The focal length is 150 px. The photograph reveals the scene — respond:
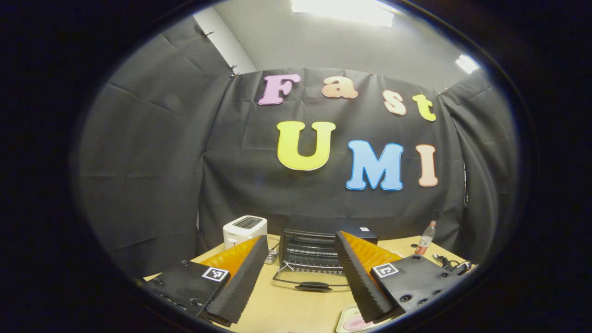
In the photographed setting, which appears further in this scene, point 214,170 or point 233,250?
point 214,170

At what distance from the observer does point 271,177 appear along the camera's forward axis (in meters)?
0.844

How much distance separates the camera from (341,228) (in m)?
0.527

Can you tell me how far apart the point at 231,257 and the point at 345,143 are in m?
0.856

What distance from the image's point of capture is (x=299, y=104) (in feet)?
3.030

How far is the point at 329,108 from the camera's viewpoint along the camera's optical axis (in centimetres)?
88.5

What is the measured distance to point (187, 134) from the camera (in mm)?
704

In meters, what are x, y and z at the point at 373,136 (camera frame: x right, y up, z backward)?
(0.480, 0.237, -0.814)

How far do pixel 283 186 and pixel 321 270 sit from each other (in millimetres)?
545

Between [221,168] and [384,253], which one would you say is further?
[221,168]

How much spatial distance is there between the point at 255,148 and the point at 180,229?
0.756 metres

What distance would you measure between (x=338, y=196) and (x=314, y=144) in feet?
1.190

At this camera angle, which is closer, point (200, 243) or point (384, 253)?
point (384, 253)

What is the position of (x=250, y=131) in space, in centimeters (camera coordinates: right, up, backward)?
(-30.6, 29.5, -92.4)

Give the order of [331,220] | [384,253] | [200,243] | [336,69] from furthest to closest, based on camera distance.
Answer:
[336,69], [200,243], [331,220], [384,253]

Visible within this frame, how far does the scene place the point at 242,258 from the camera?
91 millimetres

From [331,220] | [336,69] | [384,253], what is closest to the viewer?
[384,253]

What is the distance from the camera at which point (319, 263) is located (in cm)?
46.6

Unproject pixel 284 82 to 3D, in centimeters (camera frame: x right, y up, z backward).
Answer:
(-9.9, 82.3, -101.6)

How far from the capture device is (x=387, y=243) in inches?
24.99

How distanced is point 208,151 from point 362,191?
3.380ft

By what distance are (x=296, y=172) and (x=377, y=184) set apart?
48.0 cm

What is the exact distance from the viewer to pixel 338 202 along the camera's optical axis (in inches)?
30.74
